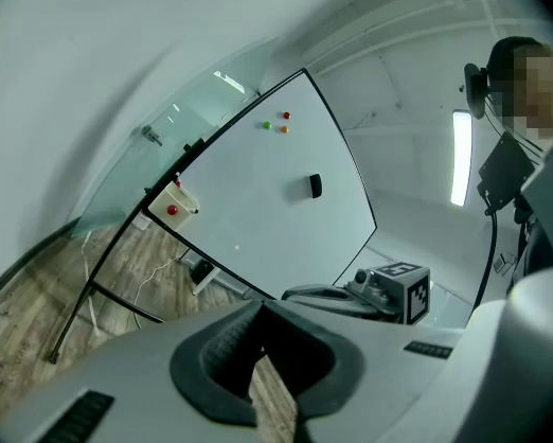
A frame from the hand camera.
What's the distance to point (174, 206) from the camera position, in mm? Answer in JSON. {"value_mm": 401}
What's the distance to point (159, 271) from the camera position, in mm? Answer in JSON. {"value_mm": 1364}
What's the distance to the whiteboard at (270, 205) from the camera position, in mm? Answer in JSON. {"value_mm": 678}
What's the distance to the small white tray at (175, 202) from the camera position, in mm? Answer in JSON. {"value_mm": 407}
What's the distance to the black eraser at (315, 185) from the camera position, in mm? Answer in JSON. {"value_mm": 722}
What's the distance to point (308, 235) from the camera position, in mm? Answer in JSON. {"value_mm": 840}
